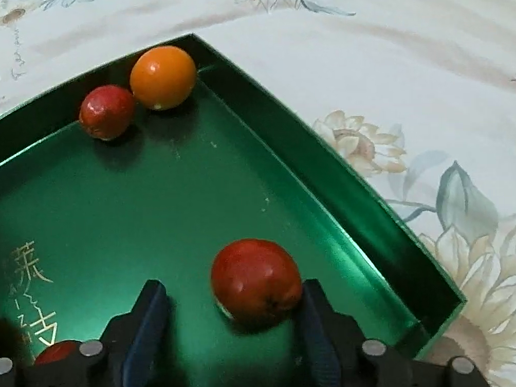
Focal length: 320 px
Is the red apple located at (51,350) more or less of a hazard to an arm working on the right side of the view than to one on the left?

Less

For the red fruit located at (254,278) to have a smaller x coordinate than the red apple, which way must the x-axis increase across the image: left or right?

Left

